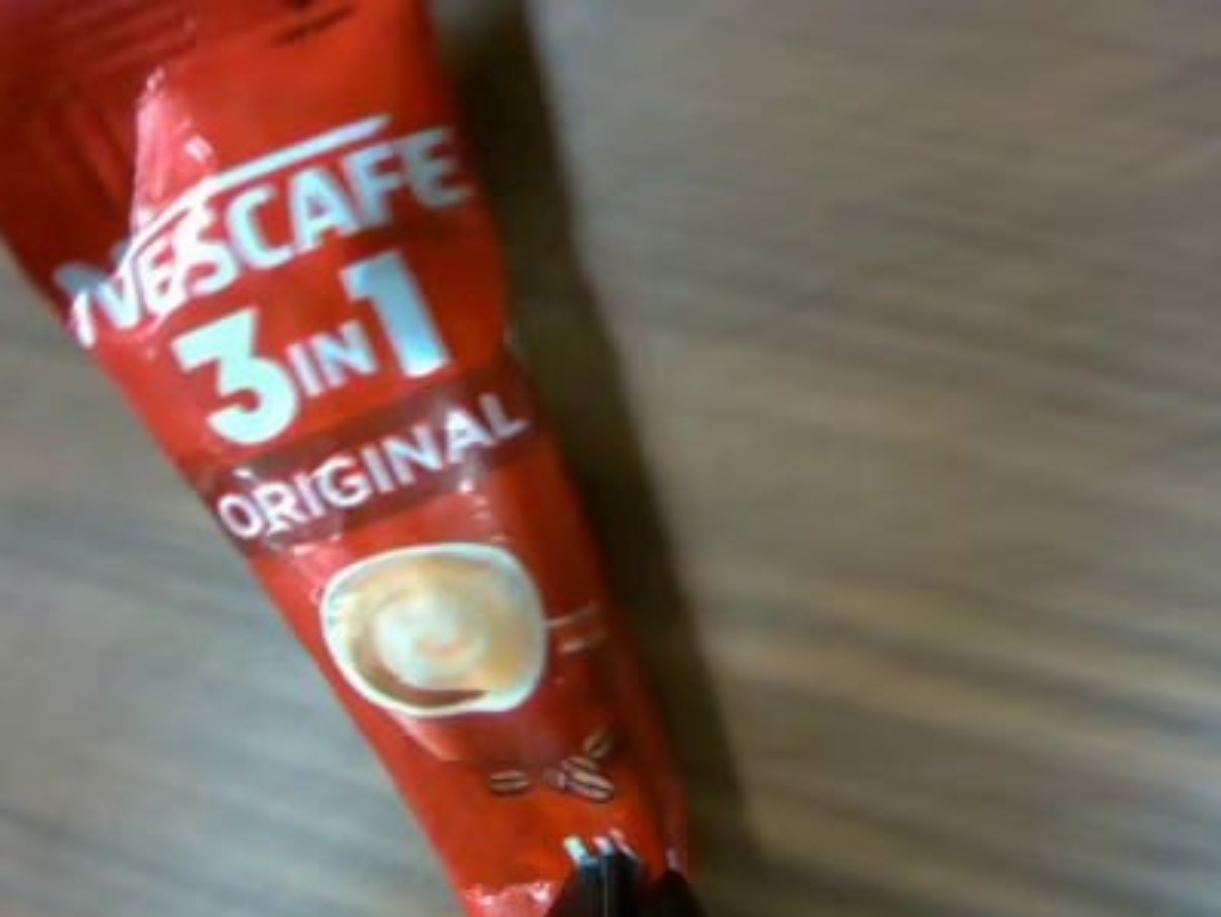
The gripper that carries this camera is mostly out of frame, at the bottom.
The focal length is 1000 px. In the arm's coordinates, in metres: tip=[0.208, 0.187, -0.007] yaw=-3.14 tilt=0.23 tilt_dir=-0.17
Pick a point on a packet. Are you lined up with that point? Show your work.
Packet: pixel (204, 151)
Where the gripper would land: (645, 857)
Error right in the image ~ -0.030 m
Error up in the image ~ 0.067 m
Image right, in the arm's axes = (cos(yaw), sin(yaw)) = (cos(-3.14), sin(-3.14)) = (-1.000, -0.002)
Image up, in the arm's axes = (-sin(yaw), cos(yaw)) = (0.002, -1.000)
Move = error right * image right + error up * image up = -0.030 * (-1.000, -0.002) + 0.067 * (0.002, -1.000) = (0.030, -0.067) m
Goal = tip + move = (0.208, 0.187) + (0.030, -0.067) = (0.238, 0.120) m
Length of the move = sqrt(0.030**2 + (-0.067)**2) = 0.073 m
Lined up (within 0.02 m)? 0.073 >= 0.02, so no
